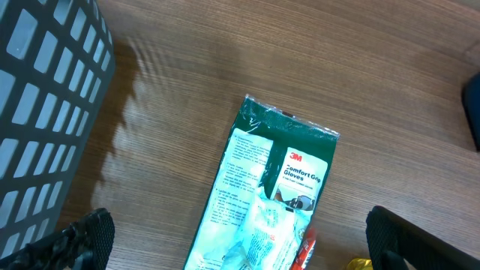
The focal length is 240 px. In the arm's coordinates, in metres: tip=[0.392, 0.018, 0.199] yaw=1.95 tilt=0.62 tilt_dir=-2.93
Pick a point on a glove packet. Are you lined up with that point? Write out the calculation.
Glove packet: at (300, 169)
Where the gripper would land if it went straight down: (219, 188)
Gap right in the picture ≈ 0.100 m
Gap up in the picture ≈ 0.024 m
Picture right, in the arm's axes = (cos(yaw), sin(yaw)) = (cos(1.95), sin(1.95)) = (-0.370, 0.929)
Picture up, in the arm's axes = (-sin(yaw), cos(yaw)) = (-0.929, -0.370)
Move = gap right × picture right + gap up × picture up = 0.100 × (-0.370, 0.929) + 0.024 × (-0.929, -0.370) = (-0.059, 0.084) m
New position = tip + move = (0.392, 0.018) + (-0.059, 0.084) = (0.333, 0.102) m
Length of the move = √((-0.059)² + 0.084²) = 0.103 m
Lined up (within 0.02 m)? 0.103 ≥ 0.02, so no
